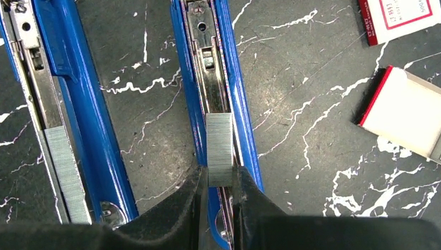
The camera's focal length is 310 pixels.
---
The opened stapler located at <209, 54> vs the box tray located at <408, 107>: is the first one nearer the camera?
Yes.
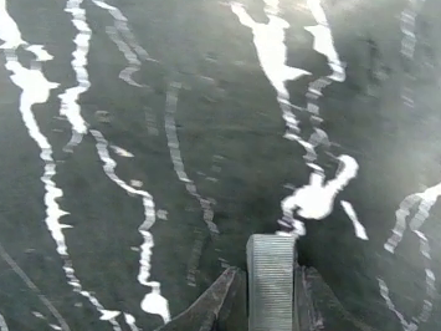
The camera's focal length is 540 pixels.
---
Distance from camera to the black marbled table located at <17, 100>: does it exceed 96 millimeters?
Yes.
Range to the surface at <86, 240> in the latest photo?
161 millimeters.
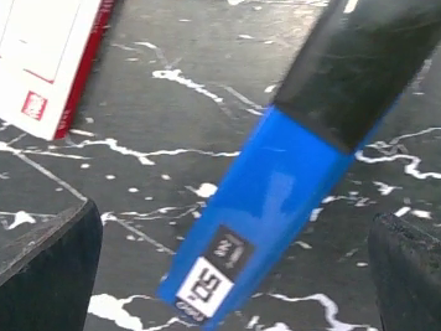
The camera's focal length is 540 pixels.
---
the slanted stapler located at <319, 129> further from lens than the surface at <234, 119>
No.
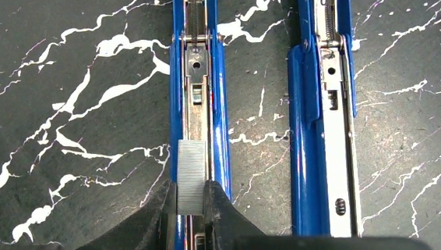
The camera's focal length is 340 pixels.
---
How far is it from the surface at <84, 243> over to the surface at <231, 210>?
132 millimeters.
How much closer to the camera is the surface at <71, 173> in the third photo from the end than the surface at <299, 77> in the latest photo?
42 millimeters.
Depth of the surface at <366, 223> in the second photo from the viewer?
142 millimeters.
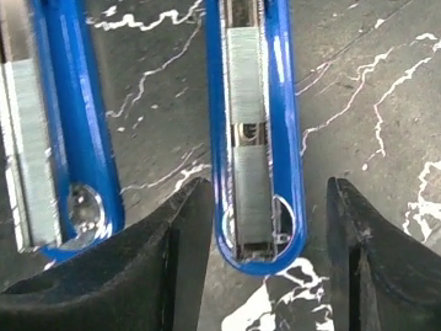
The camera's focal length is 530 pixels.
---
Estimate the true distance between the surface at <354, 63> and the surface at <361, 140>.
32 millimeters.
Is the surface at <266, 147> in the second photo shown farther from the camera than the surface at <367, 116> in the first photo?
No.
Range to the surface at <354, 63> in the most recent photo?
211 millimeters.
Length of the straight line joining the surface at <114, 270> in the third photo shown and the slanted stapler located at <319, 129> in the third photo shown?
121 millimeters.
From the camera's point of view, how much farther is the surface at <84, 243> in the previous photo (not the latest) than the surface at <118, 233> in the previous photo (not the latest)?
110 millimeters.
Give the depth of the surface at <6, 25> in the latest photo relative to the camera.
202 millimeters.
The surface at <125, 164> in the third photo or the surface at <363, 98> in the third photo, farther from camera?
The surface at <125, 164> in the third photo.
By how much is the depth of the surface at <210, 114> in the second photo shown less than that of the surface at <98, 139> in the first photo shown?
31 millimeters.
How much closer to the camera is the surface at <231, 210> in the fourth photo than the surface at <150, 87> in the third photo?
98 millimeters.
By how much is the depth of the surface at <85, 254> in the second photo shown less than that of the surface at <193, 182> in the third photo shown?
43 millimeters.
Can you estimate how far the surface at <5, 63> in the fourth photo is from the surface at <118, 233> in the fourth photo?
175 millimeters.
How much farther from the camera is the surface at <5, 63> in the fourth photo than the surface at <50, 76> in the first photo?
51 millimeters.
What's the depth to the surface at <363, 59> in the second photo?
134 millimeters.
